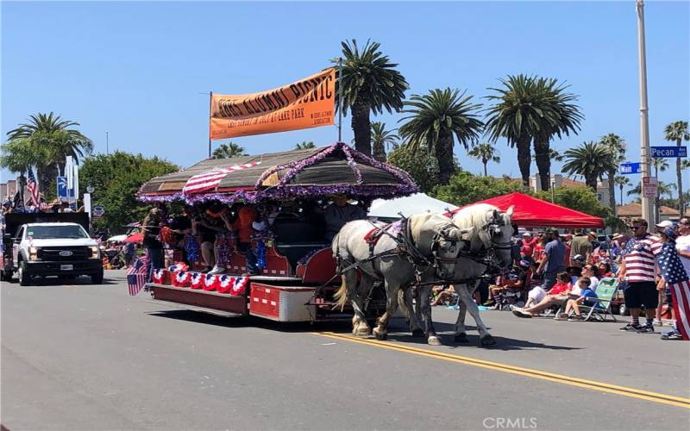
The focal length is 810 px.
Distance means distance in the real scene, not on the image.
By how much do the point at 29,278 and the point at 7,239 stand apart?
286 cm

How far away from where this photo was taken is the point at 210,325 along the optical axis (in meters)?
14.8

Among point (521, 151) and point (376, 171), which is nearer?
point (376, 171)

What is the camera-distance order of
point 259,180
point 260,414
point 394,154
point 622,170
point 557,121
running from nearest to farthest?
point 260,414 < point 259,180 < point 622,170 < point 557,121 < point 394,154

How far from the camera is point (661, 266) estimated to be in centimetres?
1317

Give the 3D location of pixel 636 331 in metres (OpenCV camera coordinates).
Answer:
(5.10, 2.03, 14.22)

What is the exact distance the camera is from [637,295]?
13906 millimetres

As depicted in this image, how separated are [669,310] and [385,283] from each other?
23.3ft

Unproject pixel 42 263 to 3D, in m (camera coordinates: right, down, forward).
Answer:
(-9.61, 1.52, 25.77)

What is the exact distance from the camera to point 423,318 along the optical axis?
12594mm

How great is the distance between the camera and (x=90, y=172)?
7650 centimetres

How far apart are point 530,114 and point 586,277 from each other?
4336cm

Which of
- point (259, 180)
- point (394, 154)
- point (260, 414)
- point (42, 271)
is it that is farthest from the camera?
point (394, 154)

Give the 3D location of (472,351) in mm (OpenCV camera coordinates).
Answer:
(1770, 1890, 11281)

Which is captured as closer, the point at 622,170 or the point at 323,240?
the point at 323,240

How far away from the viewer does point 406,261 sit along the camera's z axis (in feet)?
40.0

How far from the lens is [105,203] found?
63.7 meters

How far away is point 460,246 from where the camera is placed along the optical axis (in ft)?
37.8

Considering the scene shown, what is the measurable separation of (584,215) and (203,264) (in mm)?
10815

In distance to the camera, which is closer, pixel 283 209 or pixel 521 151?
pixel 283 209

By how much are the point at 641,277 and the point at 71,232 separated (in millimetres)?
19828

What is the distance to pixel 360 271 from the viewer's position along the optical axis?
13039 mm

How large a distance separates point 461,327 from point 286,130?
6253 mm
